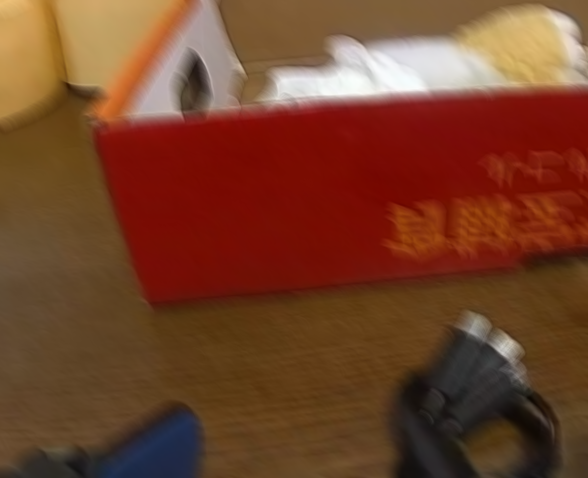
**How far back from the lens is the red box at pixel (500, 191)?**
about 19 cm

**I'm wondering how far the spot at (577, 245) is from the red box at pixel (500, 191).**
about 4 cm

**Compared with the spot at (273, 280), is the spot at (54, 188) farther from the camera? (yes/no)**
yes

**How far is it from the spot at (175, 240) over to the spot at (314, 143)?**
about 6 cm

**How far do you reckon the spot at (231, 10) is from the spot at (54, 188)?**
about 15 cm

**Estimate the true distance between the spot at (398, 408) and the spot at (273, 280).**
about 7 cm

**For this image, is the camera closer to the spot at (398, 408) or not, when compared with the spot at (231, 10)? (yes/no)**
yes

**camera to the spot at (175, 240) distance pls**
about 21 cm

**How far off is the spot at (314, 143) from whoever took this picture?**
about 19 cm

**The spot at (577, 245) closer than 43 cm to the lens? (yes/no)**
yes

